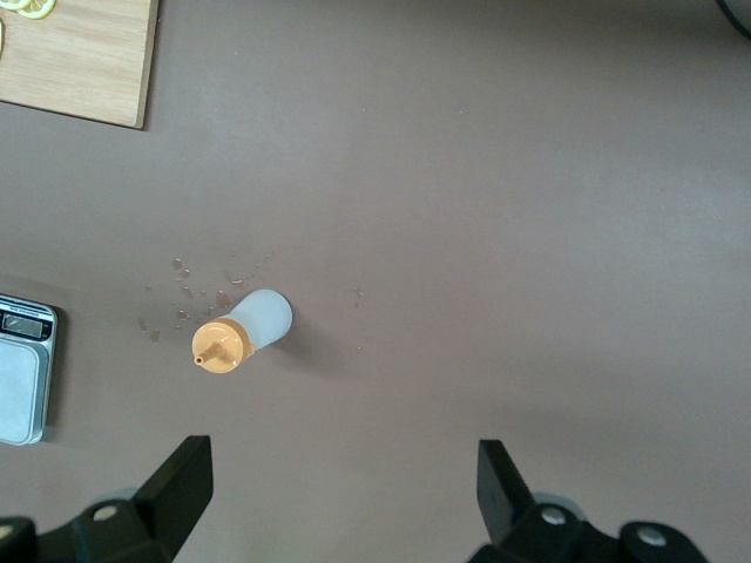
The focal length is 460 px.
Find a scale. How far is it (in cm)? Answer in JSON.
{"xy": [27, 321], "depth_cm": 61.1}
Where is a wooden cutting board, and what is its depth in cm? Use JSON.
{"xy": [79, 61], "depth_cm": 56.7}
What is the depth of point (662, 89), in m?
0.53
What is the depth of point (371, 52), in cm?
55.2
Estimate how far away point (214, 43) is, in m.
0.56
